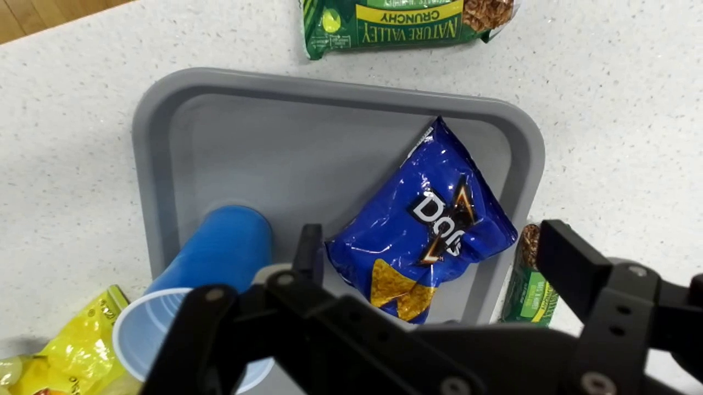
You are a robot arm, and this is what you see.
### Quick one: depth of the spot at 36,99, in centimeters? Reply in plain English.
That's 28 centimetres.

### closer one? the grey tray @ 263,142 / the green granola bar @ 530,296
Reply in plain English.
That's the grey tray.

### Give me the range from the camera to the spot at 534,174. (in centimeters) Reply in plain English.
31 centimetres or so.

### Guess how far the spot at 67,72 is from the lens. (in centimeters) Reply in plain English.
28 centimetres.

